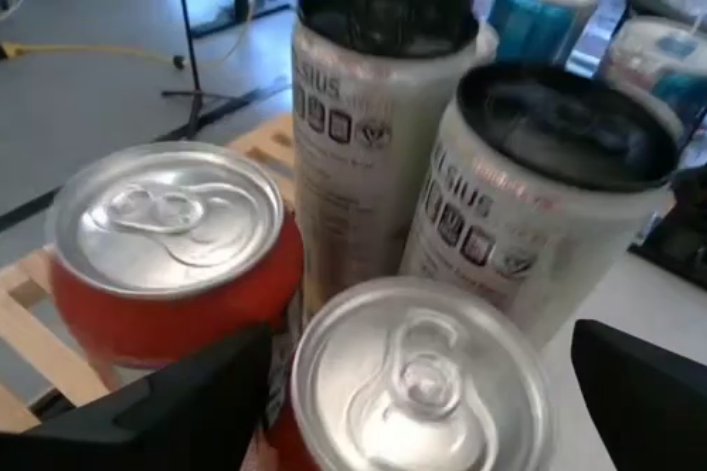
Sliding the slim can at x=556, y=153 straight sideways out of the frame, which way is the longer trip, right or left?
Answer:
left
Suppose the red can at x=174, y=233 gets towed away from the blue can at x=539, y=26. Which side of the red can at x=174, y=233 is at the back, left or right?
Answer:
right
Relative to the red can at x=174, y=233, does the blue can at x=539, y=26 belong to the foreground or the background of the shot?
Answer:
the background
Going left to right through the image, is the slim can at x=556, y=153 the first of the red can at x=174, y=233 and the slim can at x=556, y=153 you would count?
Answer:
no
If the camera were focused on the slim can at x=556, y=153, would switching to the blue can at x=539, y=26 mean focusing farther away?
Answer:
yes
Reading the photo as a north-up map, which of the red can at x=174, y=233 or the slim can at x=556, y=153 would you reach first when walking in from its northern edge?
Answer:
the slim can
